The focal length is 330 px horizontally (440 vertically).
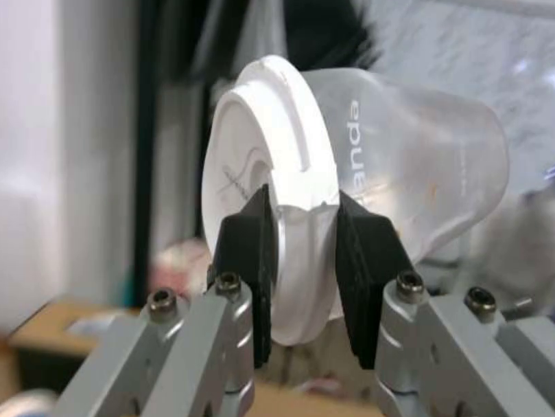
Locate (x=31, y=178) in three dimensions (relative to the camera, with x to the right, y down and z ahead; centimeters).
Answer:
(-40.7, -3.7, 54.1)

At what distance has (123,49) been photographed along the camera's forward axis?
0.631 meters

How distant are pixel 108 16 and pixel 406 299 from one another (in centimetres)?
65.2

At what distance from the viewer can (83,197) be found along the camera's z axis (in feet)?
1.944

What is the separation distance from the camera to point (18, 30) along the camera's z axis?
492 millimetres

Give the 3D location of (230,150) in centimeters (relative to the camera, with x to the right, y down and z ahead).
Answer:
(-2.2, -2.0, 15.4)

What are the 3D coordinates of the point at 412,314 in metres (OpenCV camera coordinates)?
(0.032, 0.019, 0.081)

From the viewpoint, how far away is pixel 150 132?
2.059ft

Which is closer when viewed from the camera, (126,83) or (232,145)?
(232,145)

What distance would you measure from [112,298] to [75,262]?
6.00 inches

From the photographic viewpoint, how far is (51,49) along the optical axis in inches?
19.45

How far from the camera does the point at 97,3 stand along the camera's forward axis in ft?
1.792

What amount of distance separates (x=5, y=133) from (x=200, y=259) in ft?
1.835

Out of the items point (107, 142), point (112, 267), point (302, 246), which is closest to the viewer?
point (302, 246)

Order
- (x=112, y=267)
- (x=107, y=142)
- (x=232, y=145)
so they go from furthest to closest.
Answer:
(x=112, y=267), (x=107, y=142), (x=232, y=145)

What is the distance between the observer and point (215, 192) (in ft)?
0.550

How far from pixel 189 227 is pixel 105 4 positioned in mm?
568

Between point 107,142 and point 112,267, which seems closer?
point 107,142

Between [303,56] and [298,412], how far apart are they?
73.7 cm

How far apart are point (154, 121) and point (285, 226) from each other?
1.909 ft

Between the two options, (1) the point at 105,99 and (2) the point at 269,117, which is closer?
(2) the point at 269,117

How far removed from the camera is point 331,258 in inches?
4.79

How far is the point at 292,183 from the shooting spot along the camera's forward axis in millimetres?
114
